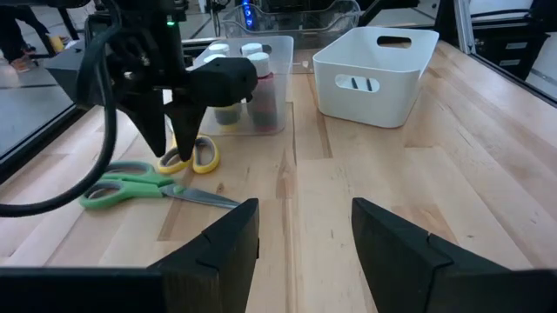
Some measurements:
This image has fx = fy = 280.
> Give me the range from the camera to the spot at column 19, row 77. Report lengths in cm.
329.5 cm.
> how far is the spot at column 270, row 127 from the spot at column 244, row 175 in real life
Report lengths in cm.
8.9 cm.
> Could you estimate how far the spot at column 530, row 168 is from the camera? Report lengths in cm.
29.3 cm.
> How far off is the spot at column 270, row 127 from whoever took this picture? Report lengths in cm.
38.2 cm.
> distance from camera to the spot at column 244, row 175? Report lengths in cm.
32.3 cm.
